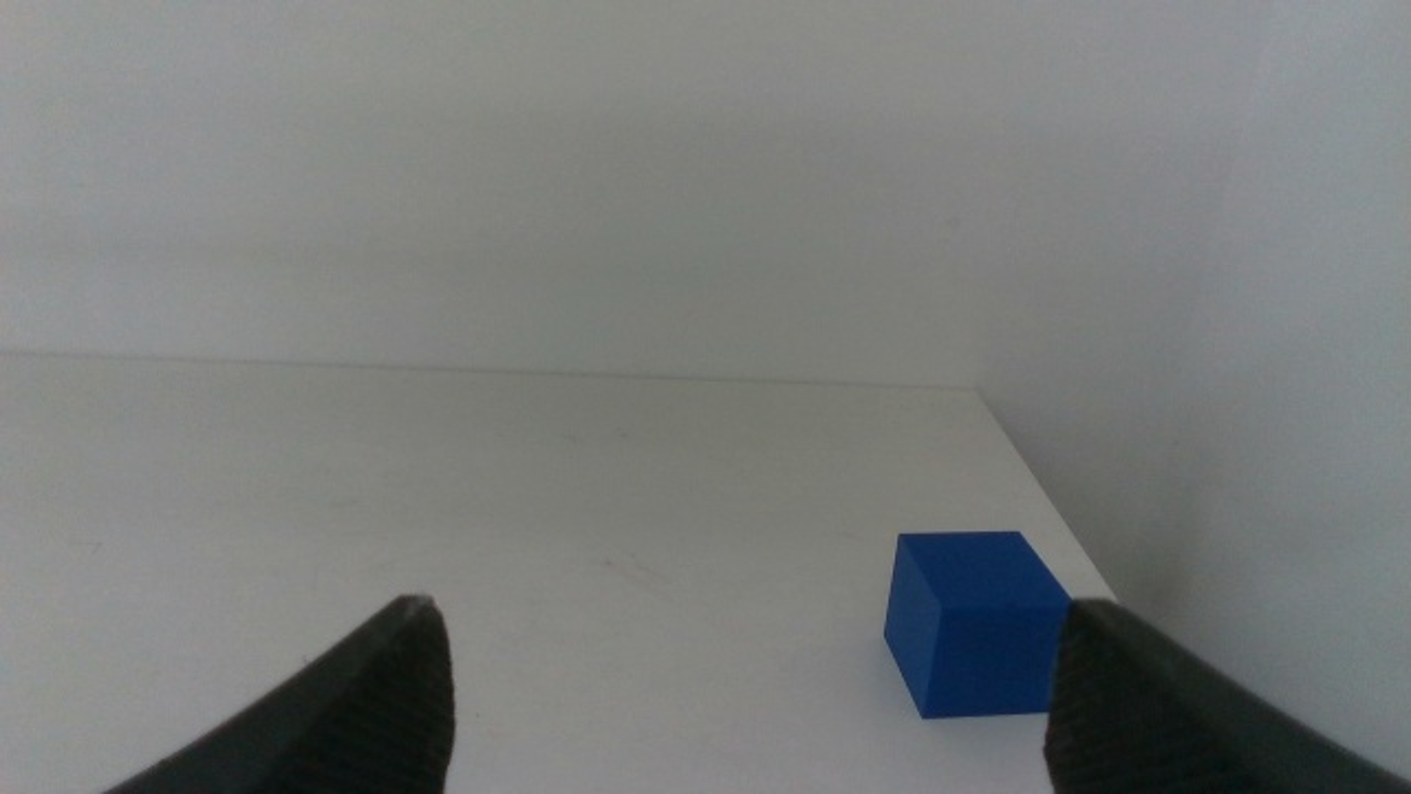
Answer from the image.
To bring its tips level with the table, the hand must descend 7.2 in.
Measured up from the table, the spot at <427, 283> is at 2.3 in.
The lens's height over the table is 10.2 in.
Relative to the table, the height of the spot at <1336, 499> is 0.9 in.
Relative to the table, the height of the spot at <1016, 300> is 2.6 in.
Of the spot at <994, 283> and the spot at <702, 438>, the spot at <994, 283> is higher.
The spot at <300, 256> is 2.8 in above the table.
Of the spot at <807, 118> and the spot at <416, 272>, the spot at <807, 118> is higher.
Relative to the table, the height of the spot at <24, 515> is 0.0 in.
